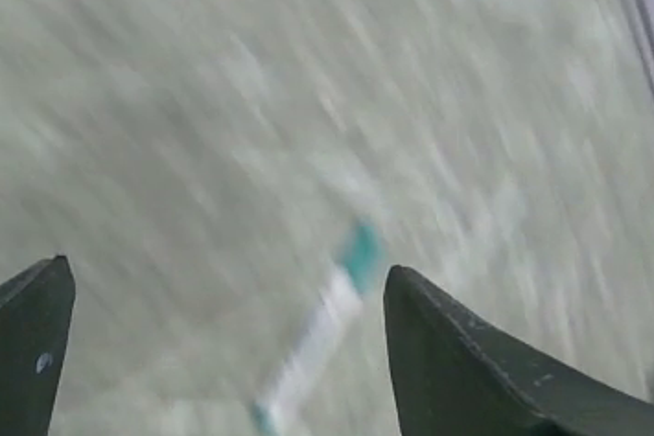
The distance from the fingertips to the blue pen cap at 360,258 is 11.0 inches.
